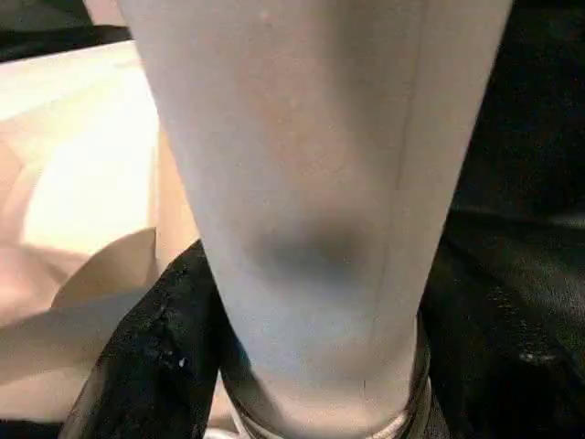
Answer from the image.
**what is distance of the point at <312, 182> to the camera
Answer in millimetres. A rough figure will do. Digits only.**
49

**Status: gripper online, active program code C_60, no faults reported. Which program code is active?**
C_60

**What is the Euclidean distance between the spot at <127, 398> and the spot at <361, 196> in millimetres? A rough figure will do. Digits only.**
52

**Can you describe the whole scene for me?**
A large, pale, smooth object that narrows toward the bottom fills the middle of the view, with black gripper parts on either side of it. On the left are brightly lit, pale surfaces and a light-colored rod-like piece. The right side is mostly dark.

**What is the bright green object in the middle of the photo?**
It's pale off-white, not green.

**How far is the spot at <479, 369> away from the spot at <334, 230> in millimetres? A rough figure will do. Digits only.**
43

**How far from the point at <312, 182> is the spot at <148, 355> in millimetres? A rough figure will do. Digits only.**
46

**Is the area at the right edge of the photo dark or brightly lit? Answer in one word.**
Dark

